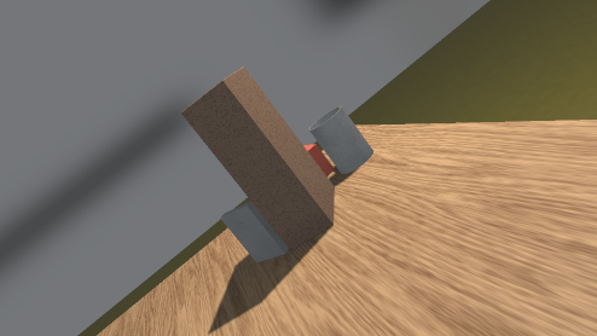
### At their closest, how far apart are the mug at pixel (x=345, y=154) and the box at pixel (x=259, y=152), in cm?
4

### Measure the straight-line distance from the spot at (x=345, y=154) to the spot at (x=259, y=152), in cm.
20

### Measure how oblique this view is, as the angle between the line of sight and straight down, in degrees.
78

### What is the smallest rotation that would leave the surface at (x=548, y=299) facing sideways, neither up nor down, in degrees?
90

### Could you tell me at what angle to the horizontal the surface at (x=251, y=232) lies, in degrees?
90

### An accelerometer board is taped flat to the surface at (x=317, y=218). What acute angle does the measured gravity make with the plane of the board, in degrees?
0

